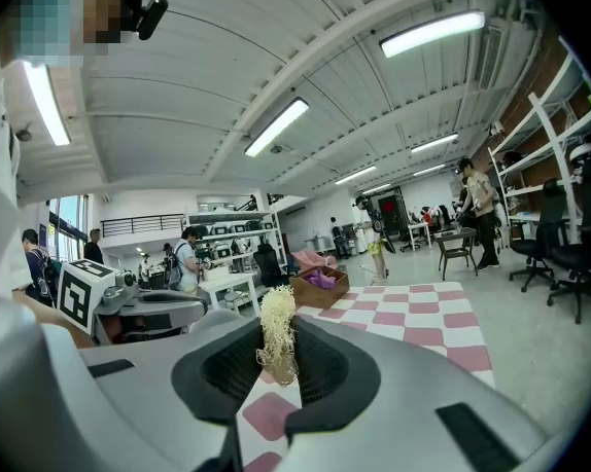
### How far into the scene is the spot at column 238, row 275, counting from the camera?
2.04 metres

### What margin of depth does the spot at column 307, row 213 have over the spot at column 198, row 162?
2.91 metres

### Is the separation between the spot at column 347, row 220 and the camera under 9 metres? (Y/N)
Y

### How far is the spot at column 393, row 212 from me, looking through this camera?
5.44 metres

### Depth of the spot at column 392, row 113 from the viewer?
2.18 metres

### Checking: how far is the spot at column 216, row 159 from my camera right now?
2.42 metres

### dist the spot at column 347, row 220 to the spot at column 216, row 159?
4.15 metres

